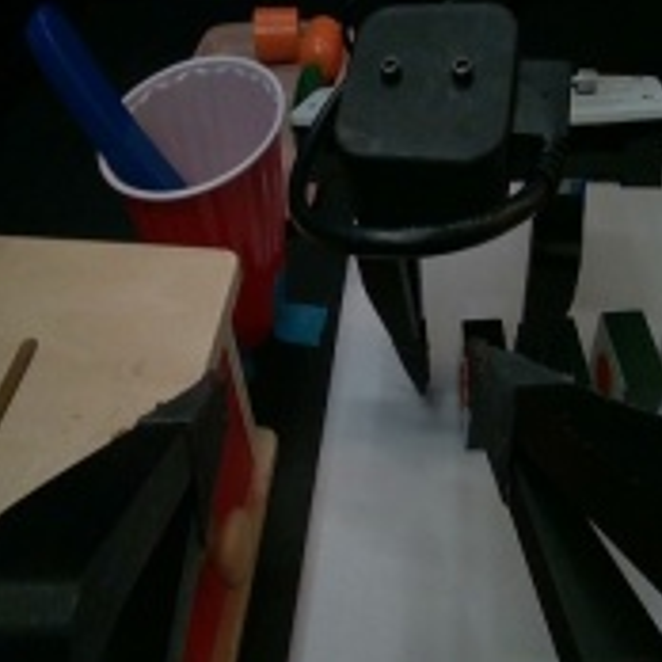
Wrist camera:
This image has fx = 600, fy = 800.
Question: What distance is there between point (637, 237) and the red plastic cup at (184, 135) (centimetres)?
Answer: 25.2

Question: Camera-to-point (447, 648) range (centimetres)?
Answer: 23.2

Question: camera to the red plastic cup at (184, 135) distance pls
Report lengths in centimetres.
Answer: 30.1

